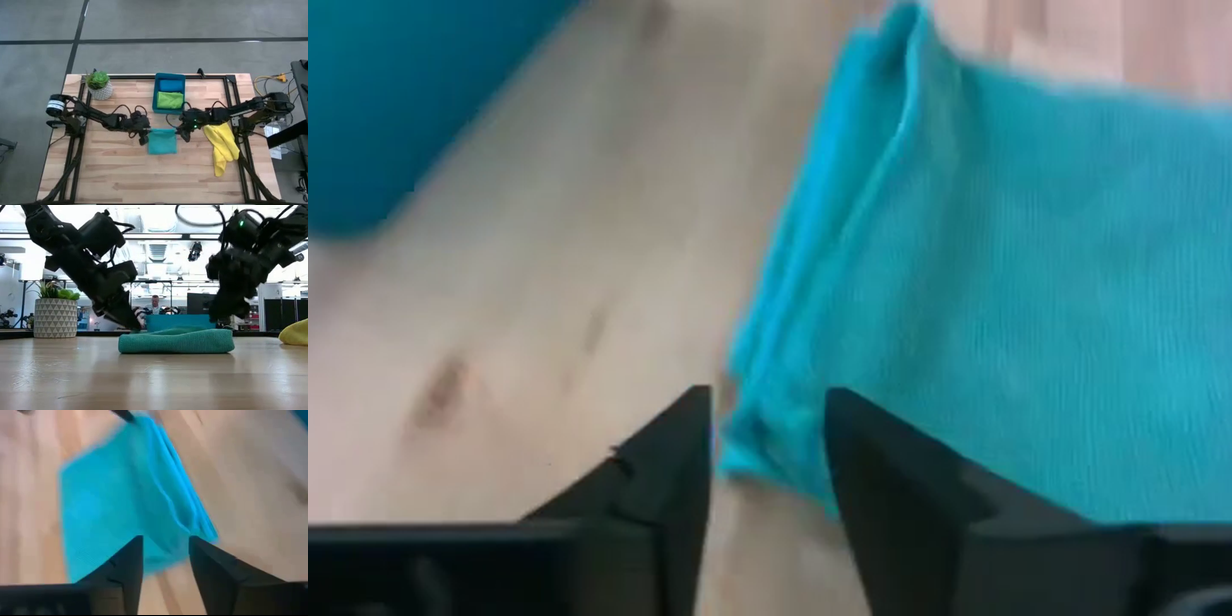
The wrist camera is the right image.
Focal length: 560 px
Which way is the teal towel seen at <1026, 294> from the fingertips, left or right, and how far in cm?
7.0 to the right
Which way is the bin seen at <340, 103> from the fingertips, left or right, and how far in cm?
9.0 to the left
How far does the TCP still need to travel forward to reach the level of the teal towel seen at <1026, 294> in cm? Number only.
4.1
in gripper frame, up/down to the teal towel seen at <1026, 294> in cm?
1.1 up
From the tips of the fingers, how far forward along the approach axis is the bin seen at <340, 103> in cm? Number only.
2.6
How far do you have to raise or lower the gripper, in its own frame, to point straight at the bin seen at <340, 103> in cm?
5.8 up
